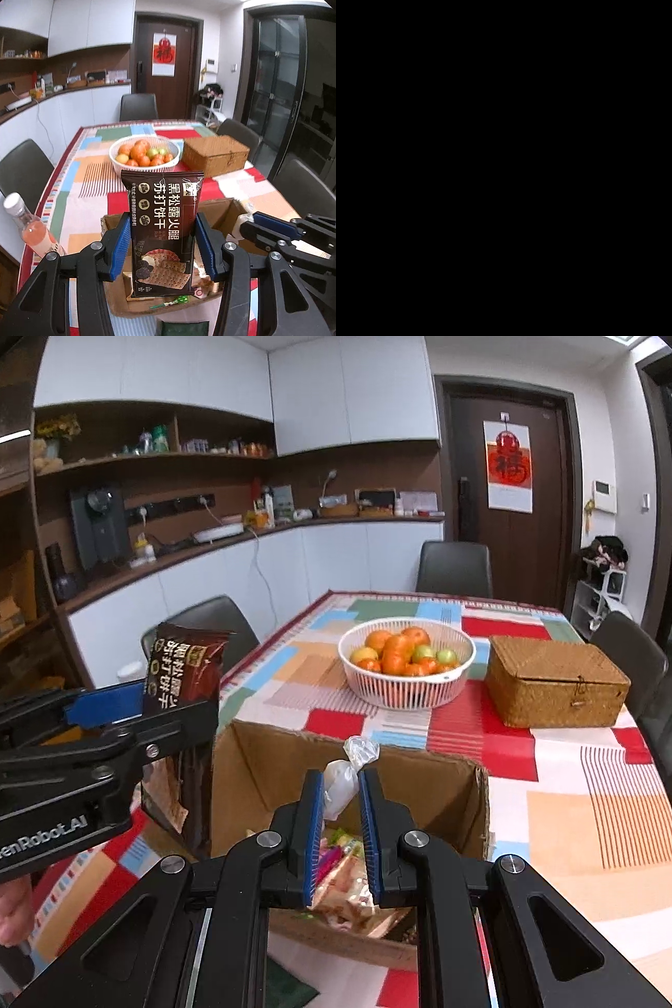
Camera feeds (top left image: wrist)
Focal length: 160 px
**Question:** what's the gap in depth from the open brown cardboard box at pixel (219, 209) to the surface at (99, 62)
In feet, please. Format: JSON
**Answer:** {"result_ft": 4.3}

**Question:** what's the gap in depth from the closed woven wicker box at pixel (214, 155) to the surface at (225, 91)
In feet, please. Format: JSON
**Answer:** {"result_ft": 4.6}

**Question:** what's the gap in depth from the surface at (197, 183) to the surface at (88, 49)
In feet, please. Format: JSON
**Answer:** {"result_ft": 4.2}

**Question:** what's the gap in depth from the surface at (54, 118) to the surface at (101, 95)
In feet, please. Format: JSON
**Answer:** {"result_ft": 0.7}

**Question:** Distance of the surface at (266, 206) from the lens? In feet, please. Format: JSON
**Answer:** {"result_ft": 1.5}

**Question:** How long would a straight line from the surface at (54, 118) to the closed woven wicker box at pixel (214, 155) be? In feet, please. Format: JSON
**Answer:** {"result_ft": 5.7}

